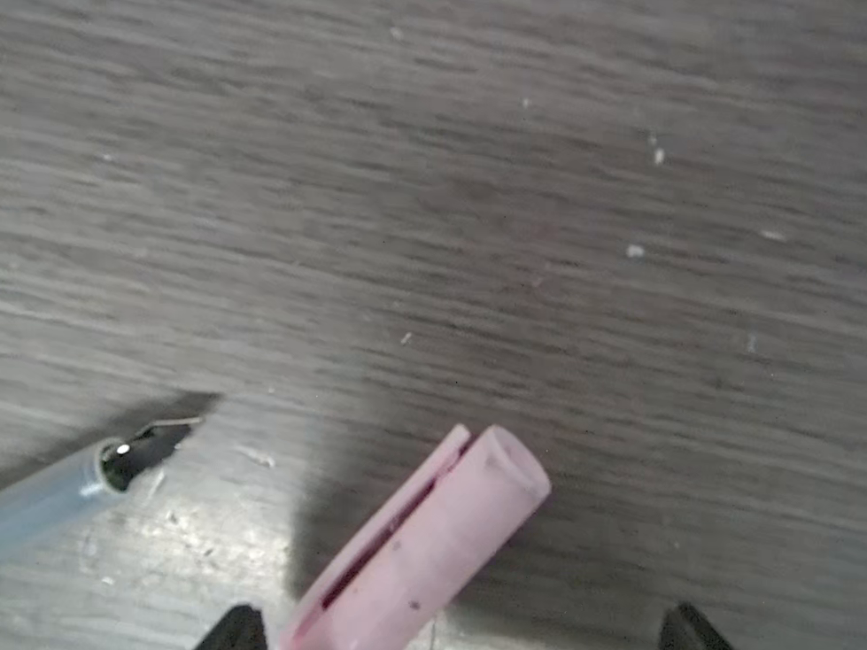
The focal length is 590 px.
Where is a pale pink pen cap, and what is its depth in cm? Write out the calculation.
Location: (476, 490)
Opposite edges: (352, 537), (436, 615)
Size in the image = √((436 - 352)² + (615 - 537)²) = 115 px
Physical size ≈ 1.9 cm
Distance = focal length · physical size / size in the image = 590 · 1.9 / 115 = 9.7 cm
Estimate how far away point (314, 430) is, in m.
0.10
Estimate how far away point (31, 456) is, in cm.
10.6
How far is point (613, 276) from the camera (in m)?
0.10
